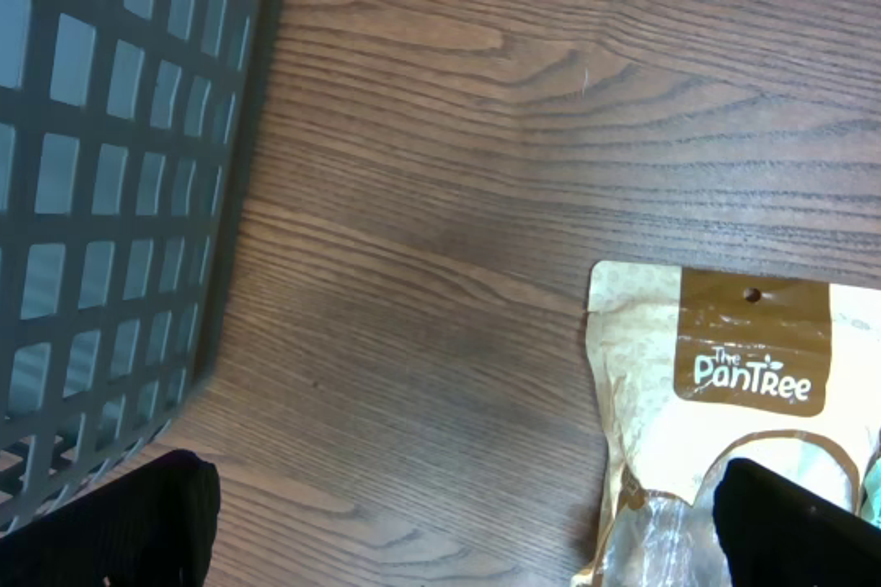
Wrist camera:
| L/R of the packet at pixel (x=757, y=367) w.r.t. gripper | right |
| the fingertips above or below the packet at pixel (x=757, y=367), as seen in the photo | below |
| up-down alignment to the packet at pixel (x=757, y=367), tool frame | down 0.07m |
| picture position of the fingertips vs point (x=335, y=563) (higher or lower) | higher |
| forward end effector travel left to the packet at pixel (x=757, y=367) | 0.14m |
